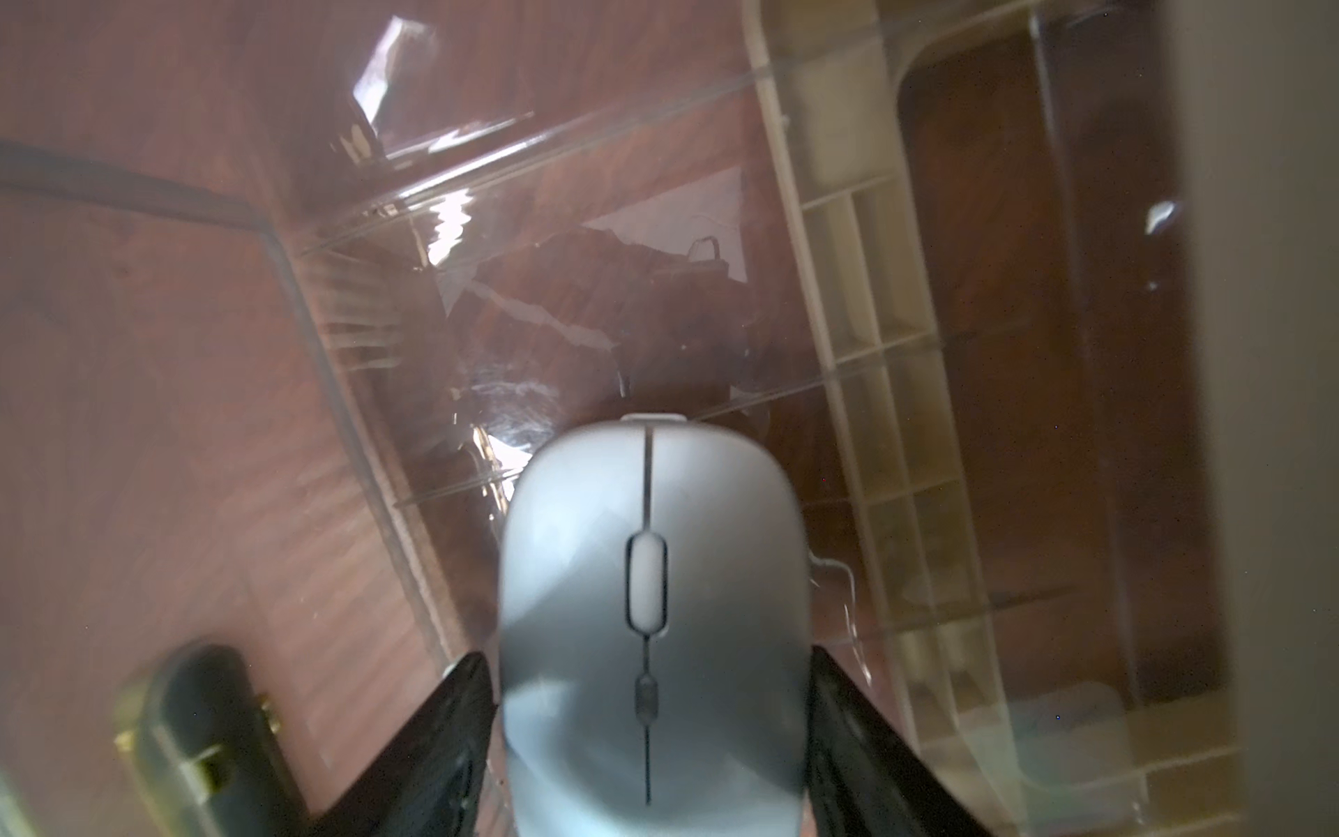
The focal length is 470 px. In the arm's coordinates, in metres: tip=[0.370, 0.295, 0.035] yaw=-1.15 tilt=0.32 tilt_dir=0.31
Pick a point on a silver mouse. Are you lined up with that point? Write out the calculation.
Silver mouse: pixel (653, 566)
Going straight down, the gripper lands at: (656, 682)
Gap right in the image ≈ -0.002 m
Gap up in the image ≈ 0.030 m
Image right, in the arm's axes = (cos(yaw), sin(yaw)) = (cos(-1.15), sin(-1.15)) = (0.408, -0.913)
Image up, in the arm's axes = (-sin(yaw), cos(yaw)) = (0.913, 0.408)
Move = gap right * image right + gap up * image up = -0.002 * (0.408, -0.913) + 0.030 * (0.913, 0.408) = (0.027, 0.014) m
New position = tip + move = (0.370, 0.295) + (0.027, 0.014) = (0.397, 0.309) m
Length of the move = sqrt(0.027^2 + 0.014^2) = 0.030 m
Lined up (within 0.02 m)? 0.030 >= 0.02, so no
